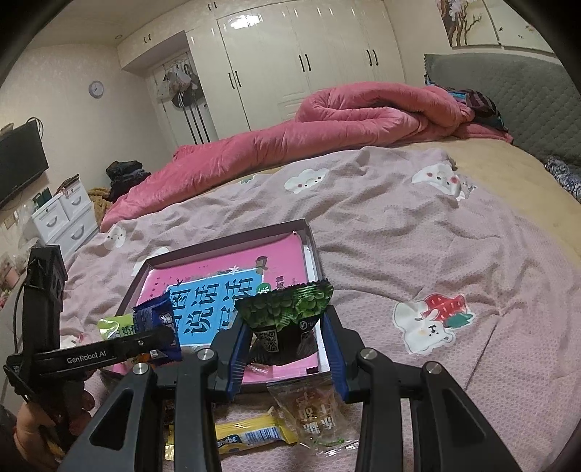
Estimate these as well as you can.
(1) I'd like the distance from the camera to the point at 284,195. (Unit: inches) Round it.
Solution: About 17 inches.
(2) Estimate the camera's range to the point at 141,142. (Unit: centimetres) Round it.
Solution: About 217 centimetres.
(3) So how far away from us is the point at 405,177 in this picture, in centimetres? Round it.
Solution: About 38 centimetres.
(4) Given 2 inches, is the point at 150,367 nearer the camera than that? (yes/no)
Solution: No.
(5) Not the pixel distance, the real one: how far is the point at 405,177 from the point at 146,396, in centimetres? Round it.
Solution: About 48 centimetres.
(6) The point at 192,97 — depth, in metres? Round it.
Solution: About 2.38 metres.
